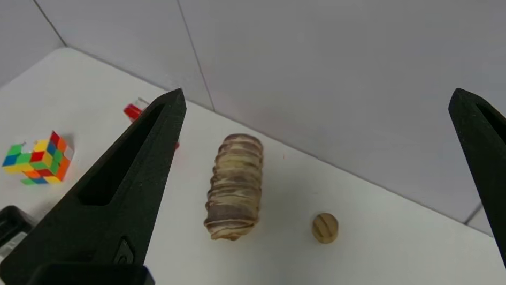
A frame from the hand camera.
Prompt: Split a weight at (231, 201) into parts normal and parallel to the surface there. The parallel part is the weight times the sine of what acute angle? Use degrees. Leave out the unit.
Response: 3

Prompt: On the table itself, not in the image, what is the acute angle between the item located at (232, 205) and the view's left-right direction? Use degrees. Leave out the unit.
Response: 84

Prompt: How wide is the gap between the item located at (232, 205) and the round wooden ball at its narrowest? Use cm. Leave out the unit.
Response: 6.9

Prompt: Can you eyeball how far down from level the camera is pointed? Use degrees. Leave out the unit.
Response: 53

